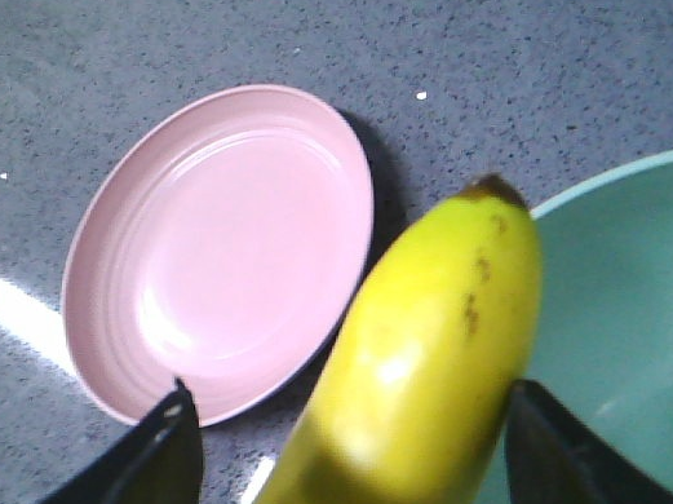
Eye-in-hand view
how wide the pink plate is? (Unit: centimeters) 19.7
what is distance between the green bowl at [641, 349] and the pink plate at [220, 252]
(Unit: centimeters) 22.8
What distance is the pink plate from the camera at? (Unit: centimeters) 36.7
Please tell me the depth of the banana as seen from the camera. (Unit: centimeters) 10.8
